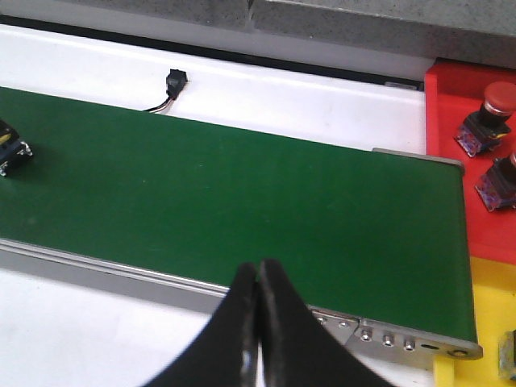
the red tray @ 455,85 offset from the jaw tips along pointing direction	381 mm
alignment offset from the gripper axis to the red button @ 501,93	233 mm to the right, then 19 mm up
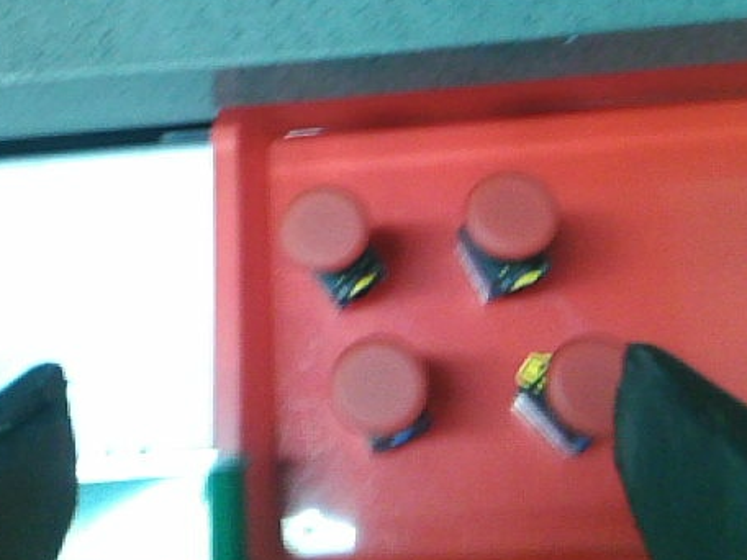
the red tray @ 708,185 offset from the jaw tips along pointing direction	279 mm
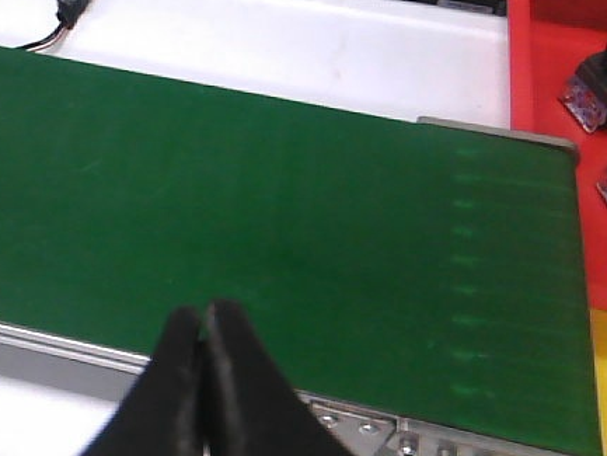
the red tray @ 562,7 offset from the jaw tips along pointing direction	377 mm
